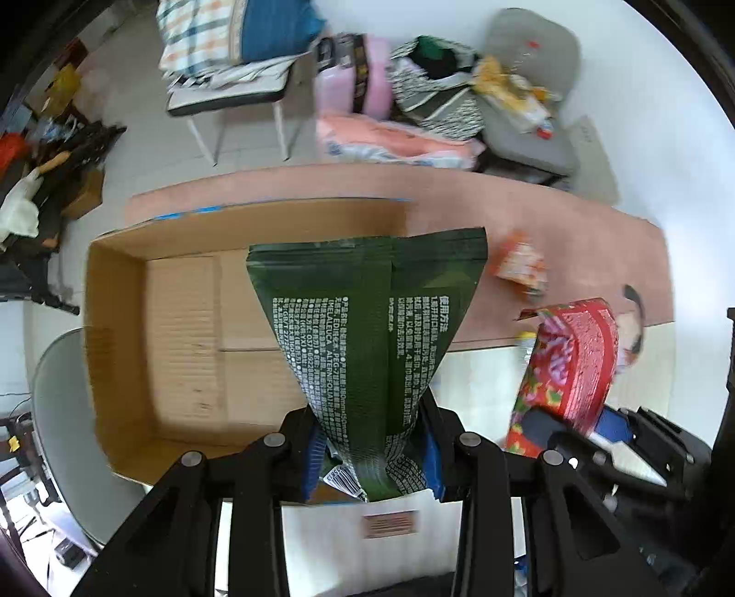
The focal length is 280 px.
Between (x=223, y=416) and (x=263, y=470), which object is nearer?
(x=263, y=470)

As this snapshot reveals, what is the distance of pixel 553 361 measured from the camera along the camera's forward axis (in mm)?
127

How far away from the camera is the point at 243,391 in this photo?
10.96 inches

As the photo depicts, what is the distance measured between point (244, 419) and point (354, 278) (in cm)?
27.3

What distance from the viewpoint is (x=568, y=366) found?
11.7cm

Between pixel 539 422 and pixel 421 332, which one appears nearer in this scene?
pixel 421 332

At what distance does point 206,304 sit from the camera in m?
0.276

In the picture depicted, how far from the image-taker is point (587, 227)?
356mm

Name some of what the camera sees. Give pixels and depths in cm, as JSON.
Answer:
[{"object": "open cardboard box", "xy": [183, 321], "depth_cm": 27.1}, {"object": "dark green pouch", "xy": [367, 321], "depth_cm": 7.6}]

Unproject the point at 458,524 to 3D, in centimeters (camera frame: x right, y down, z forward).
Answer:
(13.0, 31.0, 30.7)

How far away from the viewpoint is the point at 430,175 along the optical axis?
0.321 metres

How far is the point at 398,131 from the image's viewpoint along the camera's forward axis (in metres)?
0.715

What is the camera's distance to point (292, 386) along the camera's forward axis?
28.6 centimetres

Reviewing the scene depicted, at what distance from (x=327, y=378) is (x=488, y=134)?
2.996 feet

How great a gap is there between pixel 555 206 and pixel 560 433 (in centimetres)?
38.7

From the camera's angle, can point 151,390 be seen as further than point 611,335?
Yes

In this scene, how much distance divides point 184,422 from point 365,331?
0.314 m

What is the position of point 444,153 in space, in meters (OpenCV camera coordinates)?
(0.228, -0.476, 0.732)
